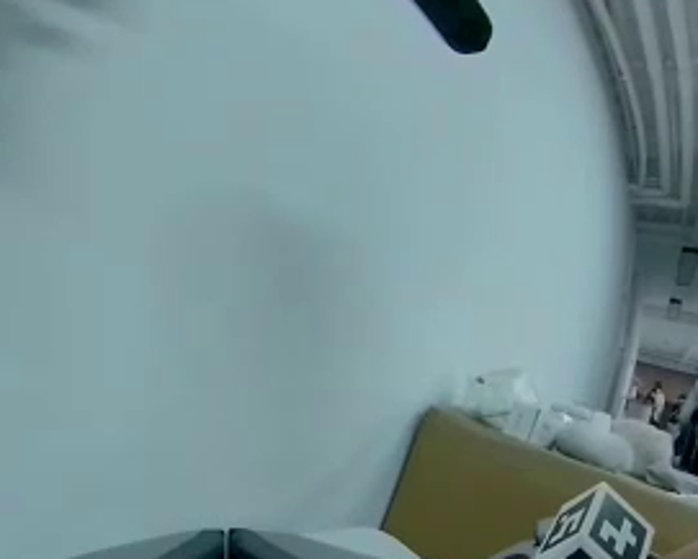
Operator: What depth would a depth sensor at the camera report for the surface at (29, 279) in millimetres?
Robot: 265 mm.
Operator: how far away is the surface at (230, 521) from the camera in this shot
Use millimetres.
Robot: 442 mm.
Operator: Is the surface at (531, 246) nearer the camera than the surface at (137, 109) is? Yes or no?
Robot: No.
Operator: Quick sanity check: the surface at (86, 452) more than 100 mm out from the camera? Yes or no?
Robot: Yes.
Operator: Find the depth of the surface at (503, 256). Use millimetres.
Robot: 940 mm.
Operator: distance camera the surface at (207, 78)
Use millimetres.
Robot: 385 mm.
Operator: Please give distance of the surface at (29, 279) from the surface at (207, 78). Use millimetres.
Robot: 278 mm.
